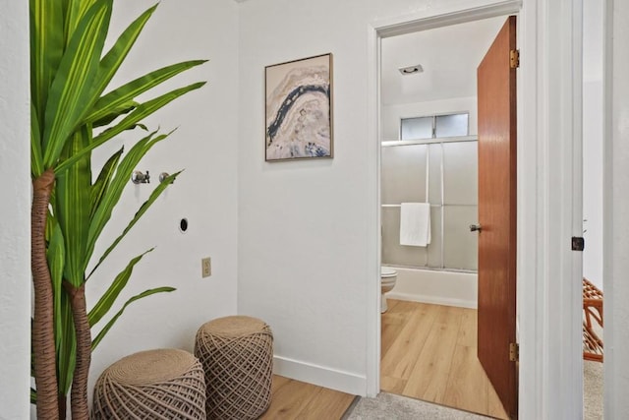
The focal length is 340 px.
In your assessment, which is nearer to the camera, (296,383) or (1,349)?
(1,349)

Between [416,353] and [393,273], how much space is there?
0.92 m

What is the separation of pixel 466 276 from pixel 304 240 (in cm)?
233

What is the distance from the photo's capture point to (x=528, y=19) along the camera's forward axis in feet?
5.32

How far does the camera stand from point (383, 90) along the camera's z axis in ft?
13.1

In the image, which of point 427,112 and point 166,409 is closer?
point 166,409

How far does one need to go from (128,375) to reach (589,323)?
2.71m

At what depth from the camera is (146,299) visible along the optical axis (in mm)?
1709

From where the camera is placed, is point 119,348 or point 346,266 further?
point 346,266

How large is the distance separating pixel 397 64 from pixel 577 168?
86.2 inches

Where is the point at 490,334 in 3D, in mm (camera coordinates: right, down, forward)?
(1070, 757, 2076)

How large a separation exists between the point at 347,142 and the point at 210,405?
61.2 inches

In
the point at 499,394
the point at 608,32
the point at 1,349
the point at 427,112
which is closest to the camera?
the point at 1,349

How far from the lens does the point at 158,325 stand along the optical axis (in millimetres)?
1771

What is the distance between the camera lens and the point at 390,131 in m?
4.61

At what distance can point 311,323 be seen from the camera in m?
2.12

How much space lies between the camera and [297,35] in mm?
2148

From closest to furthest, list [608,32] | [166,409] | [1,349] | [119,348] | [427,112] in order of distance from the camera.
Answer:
[1,349] < [608,32] < [166,409] < [119,348] < [427,112]

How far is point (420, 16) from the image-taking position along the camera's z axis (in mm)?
1824

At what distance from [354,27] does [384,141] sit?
253 centimetres

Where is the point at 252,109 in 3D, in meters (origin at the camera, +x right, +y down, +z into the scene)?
(-0.42, -0.68, 2.31)

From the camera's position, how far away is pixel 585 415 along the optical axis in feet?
5.77

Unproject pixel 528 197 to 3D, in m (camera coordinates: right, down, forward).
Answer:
(1.01, -0.06, 1.62)
